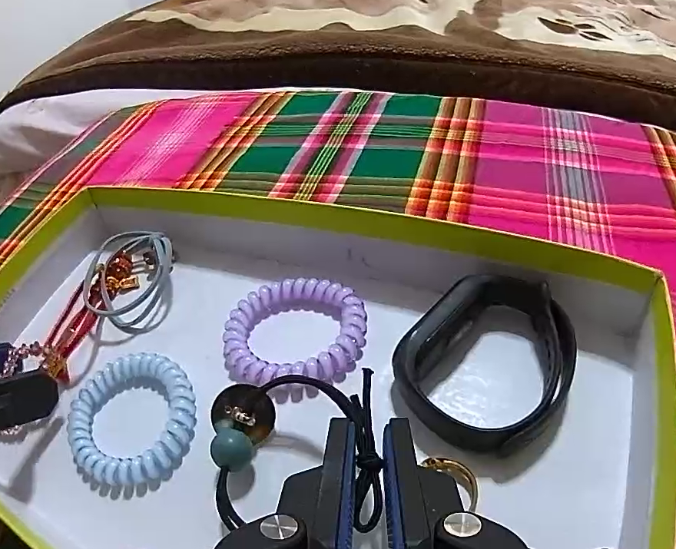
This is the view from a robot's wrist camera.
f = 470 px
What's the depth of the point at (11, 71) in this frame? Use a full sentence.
The depth of the point at (11, 71) is 118.0 cm.

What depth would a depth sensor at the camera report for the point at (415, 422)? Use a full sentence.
The distance between the lens and the point at (415, 422) is 14.6 cm.

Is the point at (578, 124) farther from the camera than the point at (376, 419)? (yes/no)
Yes.

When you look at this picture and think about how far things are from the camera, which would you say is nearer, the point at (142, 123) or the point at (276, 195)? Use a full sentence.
Of the point at (142, 123) and the point at (276, 195), the camera is closer to the point at (276, 195).

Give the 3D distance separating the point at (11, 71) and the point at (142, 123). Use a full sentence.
The straight-line distance between the point at (11, 71) and the point at (142, 123) is 134.4 cm.

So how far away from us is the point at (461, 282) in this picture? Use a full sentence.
The point at (461, 282) appears at a camera distance of 16.2 cm.

